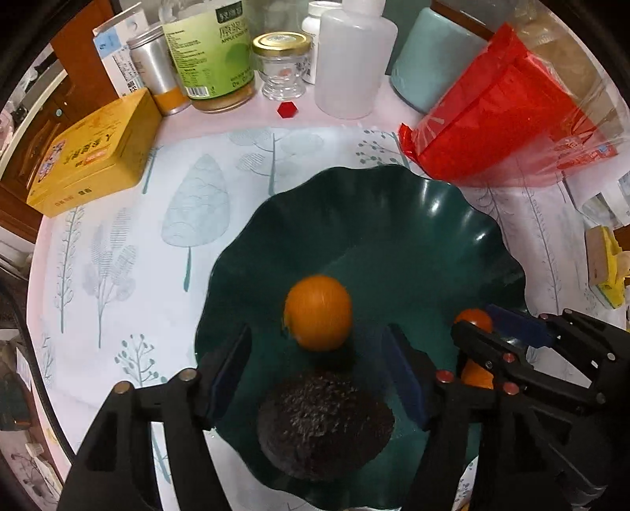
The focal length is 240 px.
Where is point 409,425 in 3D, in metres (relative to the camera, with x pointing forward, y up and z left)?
(0.131, -0.109, -0.066)

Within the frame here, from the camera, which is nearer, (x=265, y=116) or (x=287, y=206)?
(x=287, y=206)

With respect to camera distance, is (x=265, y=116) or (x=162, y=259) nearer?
(x=162, y=259)

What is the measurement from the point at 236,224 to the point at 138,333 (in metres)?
0.111

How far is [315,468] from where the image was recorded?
0.075 meters

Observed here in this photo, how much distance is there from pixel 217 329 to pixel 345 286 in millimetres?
81

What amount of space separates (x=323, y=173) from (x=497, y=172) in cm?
15.2

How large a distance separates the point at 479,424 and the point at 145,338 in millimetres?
255

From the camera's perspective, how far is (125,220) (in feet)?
0.522

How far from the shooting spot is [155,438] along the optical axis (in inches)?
4.64

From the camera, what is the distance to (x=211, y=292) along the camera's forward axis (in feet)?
0.412

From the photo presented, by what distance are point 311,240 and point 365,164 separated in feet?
0.287

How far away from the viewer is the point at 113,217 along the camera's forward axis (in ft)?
0.522

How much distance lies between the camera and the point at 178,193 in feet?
0.549

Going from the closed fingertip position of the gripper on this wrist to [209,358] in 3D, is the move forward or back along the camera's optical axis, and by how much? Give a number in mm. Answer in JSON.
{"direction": "back", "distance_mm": 45}

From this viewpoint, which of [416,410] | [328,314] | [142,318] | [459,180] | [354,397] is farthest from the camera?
[459,180]

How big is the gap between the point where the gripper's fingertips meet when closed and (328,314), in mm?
21

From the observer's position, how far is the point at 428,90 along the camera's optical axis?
17.6 cm

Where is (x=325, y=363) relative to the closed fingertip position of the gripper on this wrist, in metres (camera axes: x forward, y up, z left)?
(0.007, -0.024, -0.007)

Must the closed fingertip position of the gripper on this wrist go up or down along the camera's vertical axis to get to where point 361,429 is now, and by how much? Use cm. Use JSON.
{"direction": "down", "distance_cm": 3.6}

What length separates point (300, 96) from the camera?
0.198 meters

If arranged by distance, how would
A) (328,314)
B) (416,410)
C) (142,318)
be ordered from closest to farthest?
(416,410)
(328,314)
(142,318)

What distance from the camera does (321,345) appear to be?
4.70 inches

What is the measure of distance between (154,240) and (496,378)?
0.766ft

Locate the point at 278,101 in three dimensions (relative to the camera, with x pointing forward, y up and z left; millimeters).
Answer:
(198, 164, 35)

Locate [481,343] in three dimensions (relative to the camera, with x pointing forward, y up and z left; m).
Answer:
(0.104, -0.042, -0.092)
